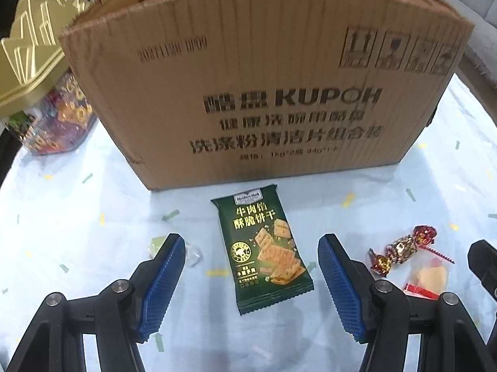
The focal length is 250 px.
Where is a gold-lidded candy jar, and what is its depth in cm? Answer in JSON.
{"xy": [45, 92], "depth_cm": 17.2}
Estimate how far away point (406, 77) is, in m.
0.117
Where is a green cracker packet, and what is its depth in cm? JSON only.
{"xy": [271, 273], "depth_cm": 15.5}
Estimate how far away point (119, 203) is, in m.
0.198
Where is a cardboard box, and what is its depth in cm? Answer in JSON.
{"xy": [221, 68], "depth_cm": 10.9}
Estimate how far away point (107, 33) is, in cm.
8.2
